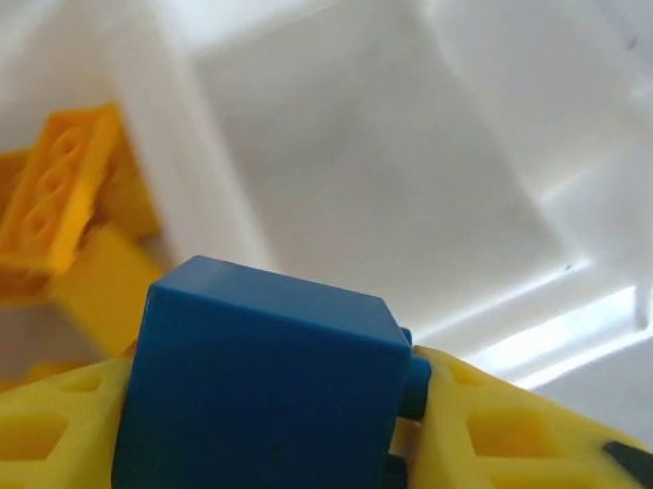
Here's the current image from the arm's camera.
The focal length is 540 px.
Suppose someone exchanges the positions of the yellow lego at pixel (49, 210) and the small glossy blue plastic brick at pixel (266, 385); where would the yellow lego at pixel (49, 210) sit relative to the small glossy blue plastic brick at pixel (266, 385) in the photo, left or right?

right

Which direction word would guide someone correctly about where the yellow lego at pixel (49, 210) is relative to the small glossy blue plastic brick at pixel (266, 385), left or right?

left

